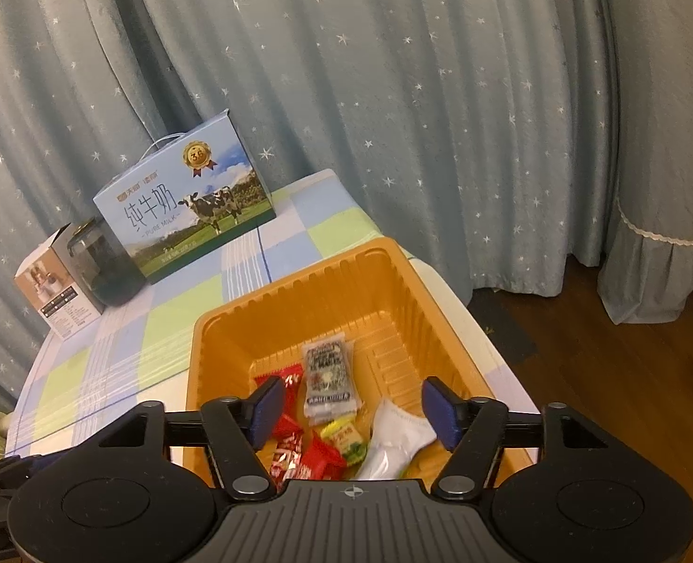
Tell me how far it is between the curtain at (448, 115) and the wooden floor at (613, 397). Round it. 98 cm.
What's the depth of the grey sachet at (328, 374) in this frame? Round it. 29 cm.
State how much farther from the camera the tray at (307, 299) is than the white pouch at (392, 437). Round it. 12 cm.
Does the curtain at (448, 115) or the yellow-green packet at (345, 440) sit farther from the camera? The curtain.
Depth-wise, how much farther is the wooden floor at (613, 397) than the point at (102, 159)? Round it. 16 cm.
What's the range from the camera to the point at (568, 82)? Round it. 70 cm.
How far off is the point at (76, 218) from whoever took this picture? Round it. 67 cm.
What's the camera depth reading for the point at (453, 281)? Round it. 116 cm.
